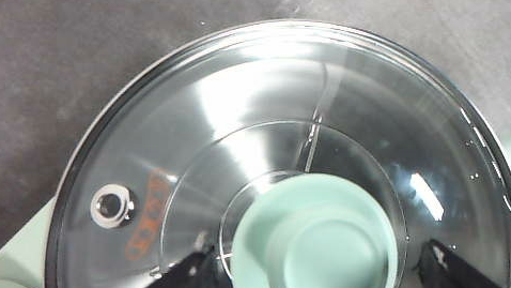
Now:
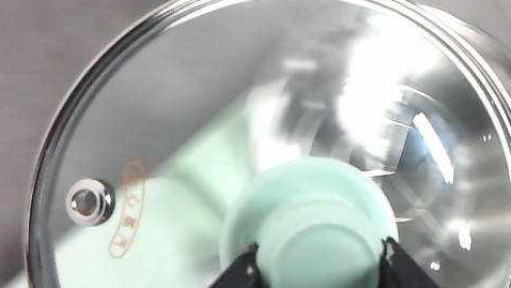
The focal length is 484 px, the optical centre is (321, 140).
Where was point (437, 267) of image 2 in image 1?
out of view
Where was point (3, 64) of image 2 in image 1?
out of view
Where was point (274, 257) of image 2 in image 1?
moved
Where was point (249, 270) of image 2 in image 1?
on the gripper
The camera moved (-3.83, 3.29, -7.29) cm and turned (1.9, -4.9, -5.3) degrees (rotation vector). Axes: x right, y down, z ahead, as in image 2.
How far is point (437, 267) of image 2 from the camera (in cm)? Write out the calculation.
Same point in image 1: out of view, so can't triangulate
Estimated depth ≈ 19.0 cm
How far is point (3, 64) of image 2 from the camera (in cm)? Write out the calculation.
Same point in image 1: out of view, so can't triangulate
Estimated depth ≈ 36.3 cm
